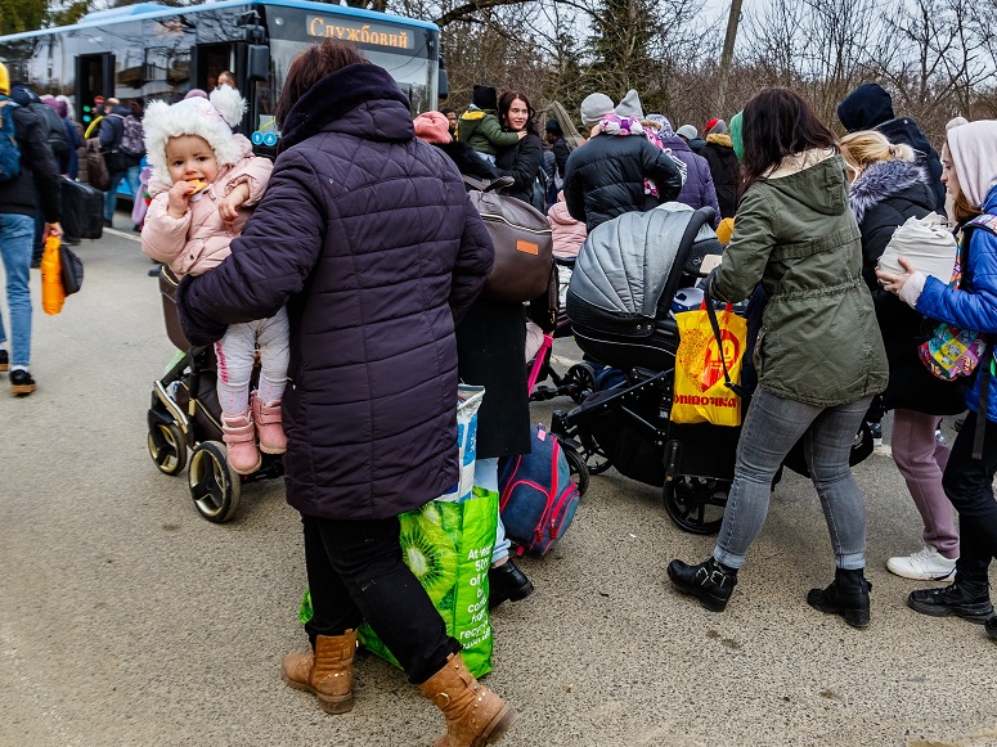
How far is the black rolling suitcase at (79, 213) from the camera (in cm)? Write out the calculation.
Edge pixels: (74, 180), (74, 241)
True size ≈ 38.3 cm
Apparent size = 241 − 180 = 61 px
Focal length ≈ 920 px
Distance = focal length × true size / apparent size = 920 × 38.3 / 61 = 577.6 cm
